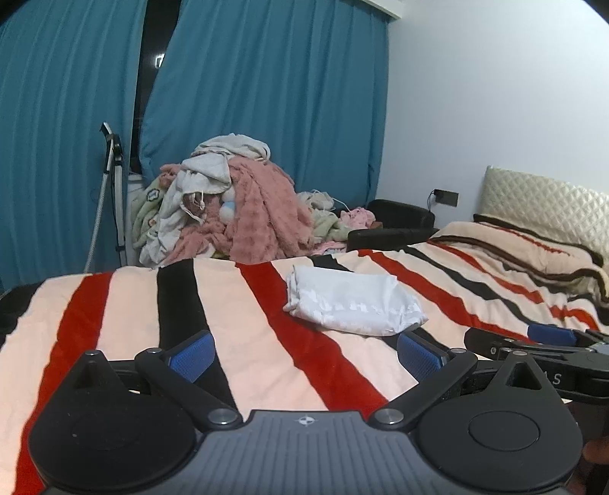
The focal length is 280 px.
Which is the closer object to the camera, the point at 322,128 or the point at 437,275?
the point at 437,275

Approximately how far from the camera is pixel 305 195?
1689 mm

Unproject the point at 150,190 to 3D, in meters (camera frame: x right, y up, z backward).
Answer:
(-0.769, 0.375, -1.216)

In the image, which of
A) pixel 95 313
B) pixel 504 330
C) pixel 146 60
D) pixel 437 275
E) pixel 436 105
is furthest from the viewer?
pixel 436 105

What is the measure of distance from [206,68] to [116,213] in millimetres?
958

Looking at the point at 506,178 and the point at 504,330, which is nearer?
the point at 504,330

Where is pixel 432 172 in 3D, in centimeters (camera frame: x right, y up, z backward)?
(83.9, 62.5, -170.1)

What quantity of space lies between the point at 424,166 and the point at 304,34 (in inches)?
48.95

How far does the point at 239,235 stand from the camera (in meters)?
1.133

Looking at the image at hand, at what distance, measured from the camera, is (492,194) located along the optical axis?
1.240m

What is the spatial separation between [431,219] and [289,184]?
0.956 m

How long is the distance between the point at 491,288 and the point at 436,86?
1534mm

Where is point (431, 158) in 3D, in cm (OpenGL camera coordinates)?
(83.4, 72.5, -168.4)

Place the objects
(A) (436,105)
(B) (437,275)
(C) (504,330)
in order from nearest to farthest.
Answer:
(C) (504,330) < (B) (437,275) < (A) (436,105)

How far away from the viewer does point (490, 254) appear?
38.89 inches

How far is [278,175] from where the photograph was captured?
1.340 metres

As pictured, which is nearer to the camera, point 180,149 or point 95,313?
point 95,313

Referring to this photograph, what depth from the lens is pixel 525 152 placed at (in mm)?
1099

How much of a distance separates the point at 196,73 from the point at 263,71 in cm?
42.8

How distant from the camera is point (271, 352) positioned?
0.414 meters

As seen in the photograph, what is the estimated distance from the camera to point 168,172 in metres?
1.186

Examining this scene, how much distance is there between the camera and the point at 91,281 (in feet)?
1.650

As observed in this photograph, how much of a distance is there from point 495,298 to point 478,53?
159.8 cm
